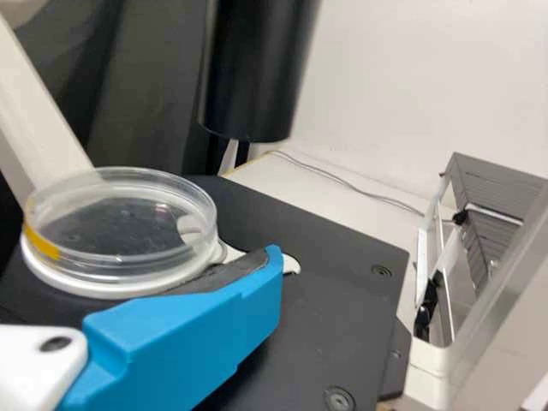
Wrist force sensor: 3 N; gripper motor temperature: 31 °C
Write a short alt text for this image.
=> A blue gripper next to a clear dish at a black platform in a lab-like setting.
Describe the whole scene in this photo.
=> A blue and white gripper reaches in from the lower left beside a clear round dish with a yellow mark on its side. The dish is over a black platform, with a black cylinder hanging above. A pale wall, a thin cable and a light-coloured open-framed piece of equipment are in the background.
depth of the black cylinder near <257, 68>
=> The camera's distance to the black cylinder near <257, 68> comes out to 16.0 cm.
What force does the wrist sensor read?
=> 3 N
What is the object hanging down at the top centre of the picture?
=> A black cylinder
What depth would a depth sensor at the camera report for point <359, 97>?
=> The camera is separated from point <359, 97> by 83.8 cm.
